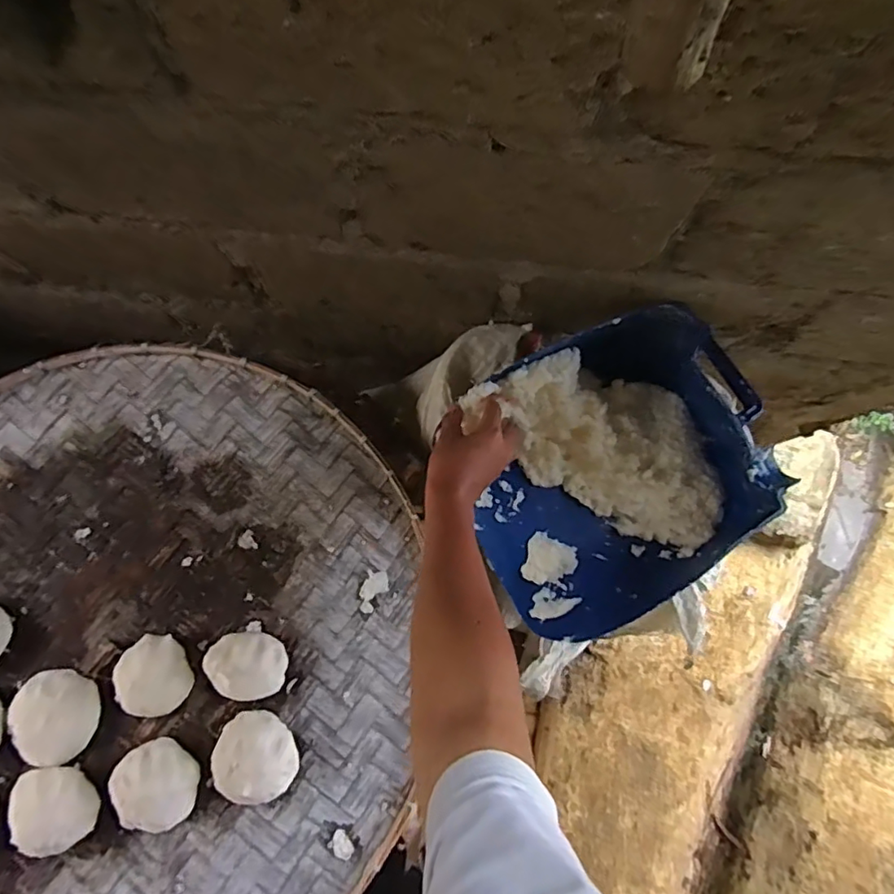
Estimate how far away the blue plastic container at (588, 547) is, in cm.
65.3
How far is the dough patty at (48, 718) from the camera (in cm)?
60.4
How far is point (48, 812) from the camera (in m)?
0.560
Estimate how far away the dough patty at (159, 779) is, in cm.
58.9
